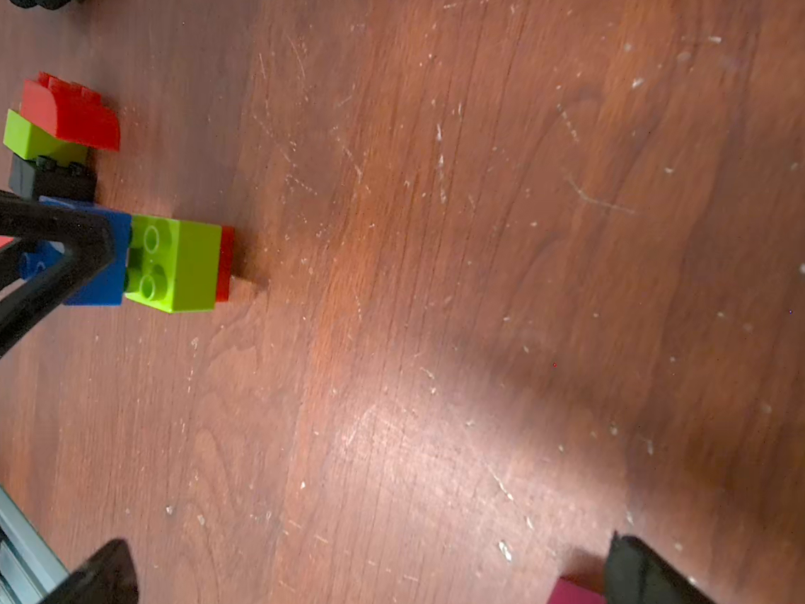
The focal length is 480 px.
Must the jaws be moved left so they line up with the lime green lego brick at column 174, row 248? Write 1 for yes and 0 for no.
1
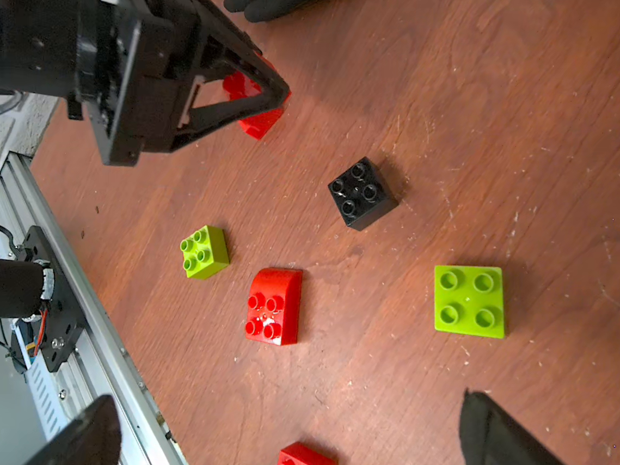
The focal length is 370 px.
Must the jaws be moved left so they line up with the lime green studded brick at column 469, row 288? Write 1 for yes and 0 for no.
0
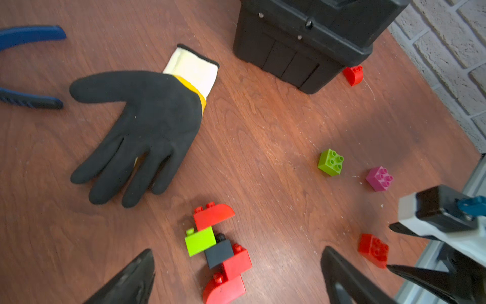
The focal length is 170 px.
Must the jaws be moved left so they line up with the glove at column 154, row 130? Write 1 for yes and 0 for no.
1
